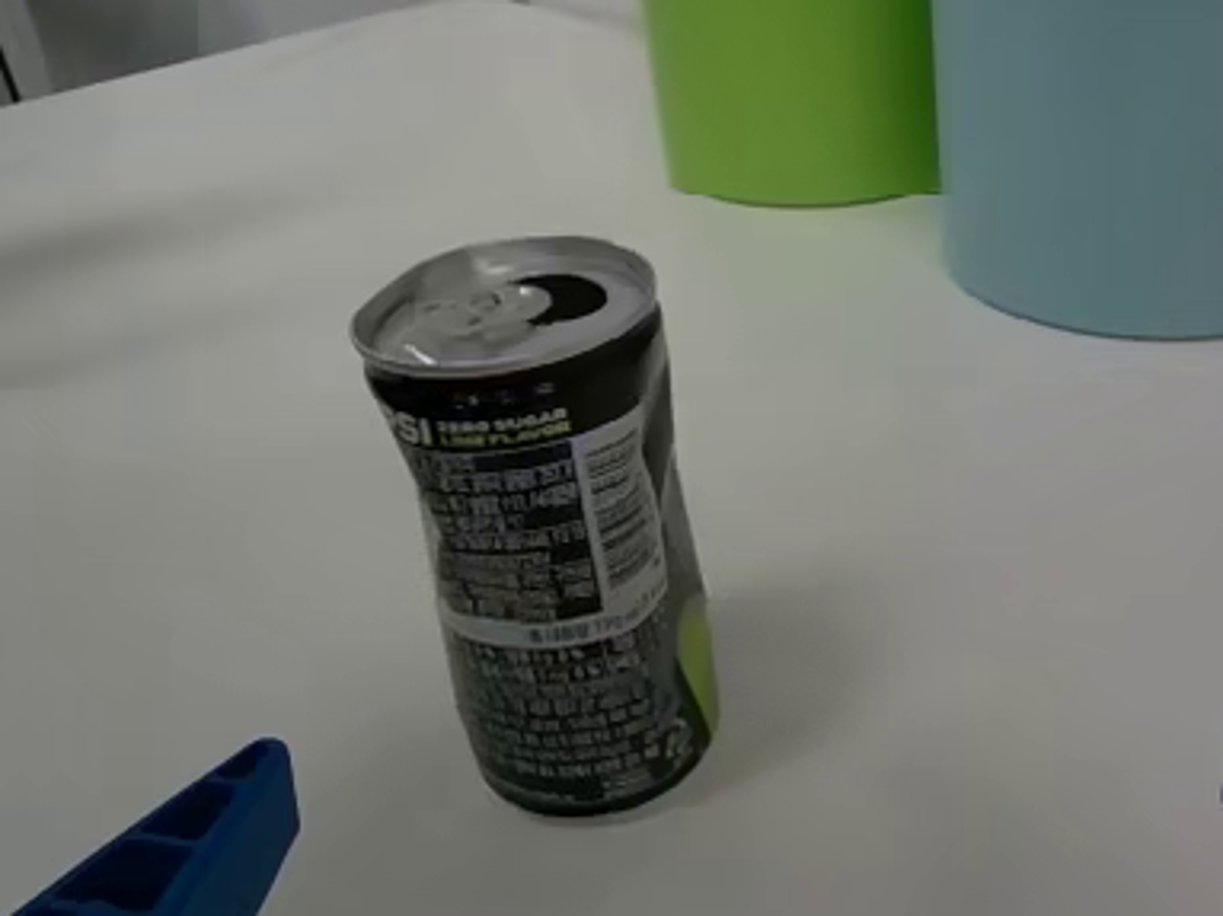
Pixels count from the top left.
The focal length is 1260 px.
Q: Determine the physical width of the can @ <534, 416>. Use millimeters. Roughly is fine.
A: 45 mm
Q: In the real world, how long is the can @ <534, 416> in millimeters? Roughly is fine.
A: 112 mm
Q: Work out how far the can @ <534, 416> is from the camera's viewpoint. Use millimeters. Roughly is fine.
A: 201 mm
